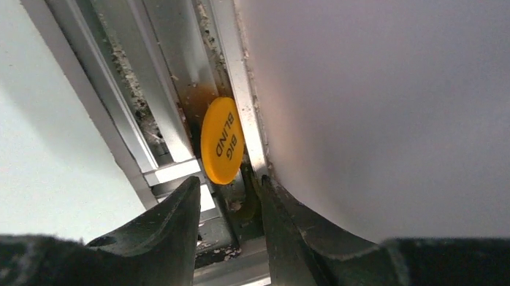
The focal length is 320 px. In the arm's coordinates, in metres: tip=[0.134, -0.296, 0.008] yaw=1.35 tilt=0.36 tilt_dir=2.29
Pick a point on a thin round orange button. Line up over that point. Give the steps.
Thin round orange button: pixel (221, 135)
Spot straight below the gripper: (221, 155)
Offset right in the picture ~ 0.001 m
Offset up in the picture ~ 0.007 m
Picture right, in the arm's axes = (cos(yaw), sin(yaw)) = (cos(1.35), sin(1.35)) = (0.219, 0.976)
Picture up, in the arm's axes = (-sin(yaw), cos(yaw)) = (-0.976, 0.219)
Move = offset right * picture right + offset up * picture up = 0.001 * (0.219, 0.976) + 0.007 * (-0.976, 0.219) = (-0.007, 0.003) m
New position = tip + move = (0.134, -0.296) + (-0.007, 0.003) = (0.127, -0.293) m
Distance to move = sqrt((-0.007)**2 + 0.003**2) = 0.008 m
Lined up before the move (within 0.02 m)? 0.008 < 0.02, so yes
